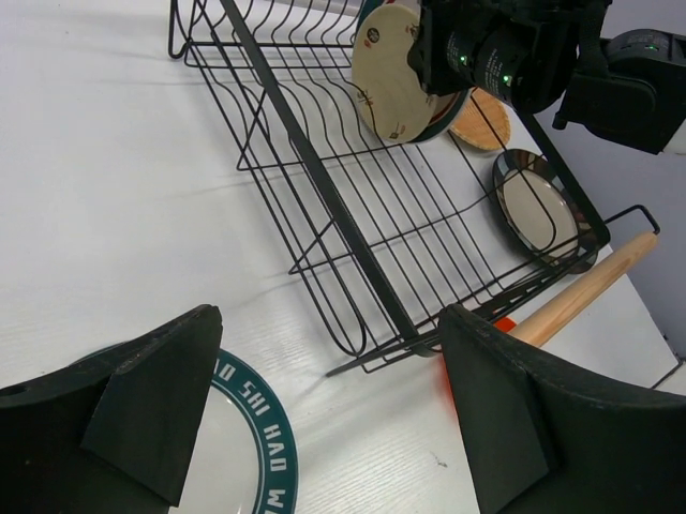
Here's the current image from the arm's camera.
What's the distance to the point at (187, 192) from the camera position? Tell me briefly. 40.0 centimetres, roughly.
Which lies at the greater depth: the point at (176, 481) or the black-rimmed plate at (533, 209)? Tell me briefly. Farther: the black-rimmed plate at (533, 209)
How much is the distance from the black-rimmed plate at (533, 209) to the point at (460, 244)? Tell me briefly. Close to 19.1 centimetres.
